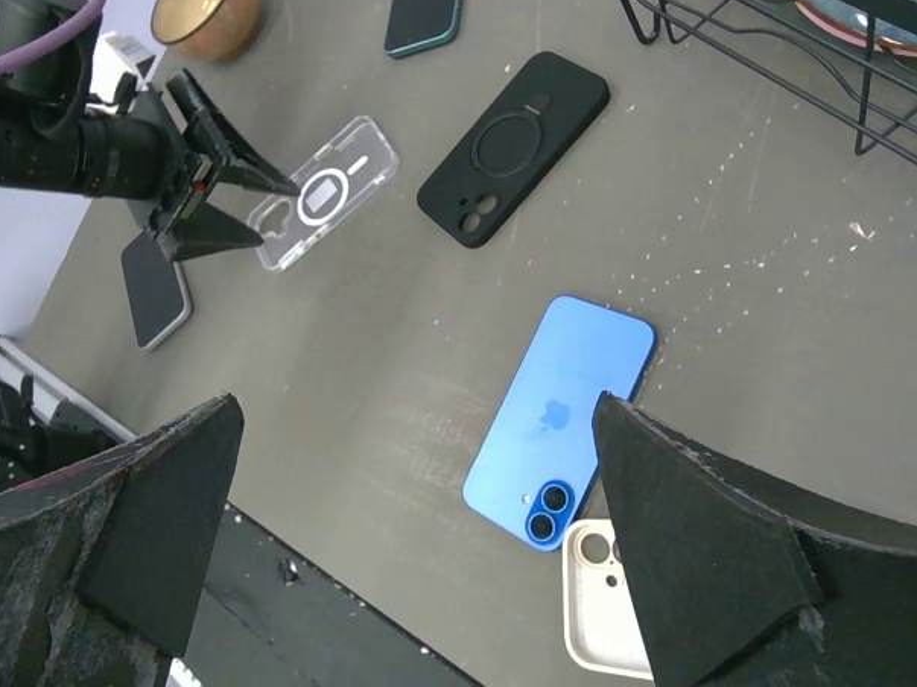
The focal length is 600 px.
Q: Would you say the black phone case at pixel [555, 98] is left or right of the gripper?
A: Right.
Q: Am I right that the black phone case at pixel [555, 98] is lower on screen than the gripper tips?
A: No.
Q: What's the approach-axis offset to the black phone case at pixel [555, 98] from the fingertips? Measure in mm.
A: 317mm.
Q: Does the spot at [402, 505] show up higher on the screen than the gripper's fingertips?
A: No.
